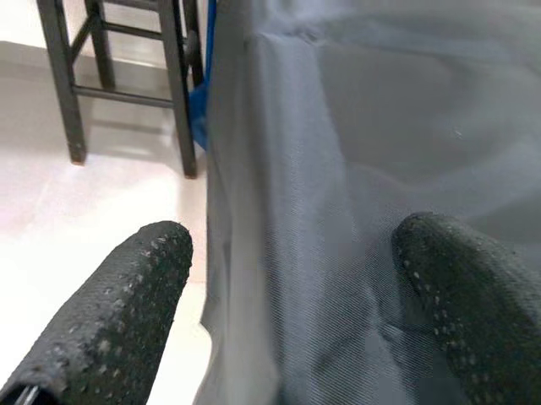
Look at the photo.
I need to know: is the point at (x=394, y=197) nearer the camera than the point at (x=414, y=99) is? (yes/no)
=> Yes
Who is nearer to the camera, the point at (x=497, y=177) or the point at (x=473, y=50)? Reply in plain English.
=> The point at (x=497, y=177) is nearer.
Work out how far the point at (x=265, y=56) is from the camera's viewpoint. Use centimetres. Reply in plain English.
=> 12.2 cm.
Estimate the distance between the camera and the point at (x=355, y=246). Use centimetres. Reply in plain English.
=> 9.8 cm, roughly.
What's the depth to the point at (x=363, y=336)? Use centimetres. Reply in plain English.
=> It's roughly 8.7 cm from the lens.
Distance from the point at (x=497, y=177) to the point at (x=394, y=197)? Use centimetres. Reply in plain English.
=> That's roughly 4.3 cm.
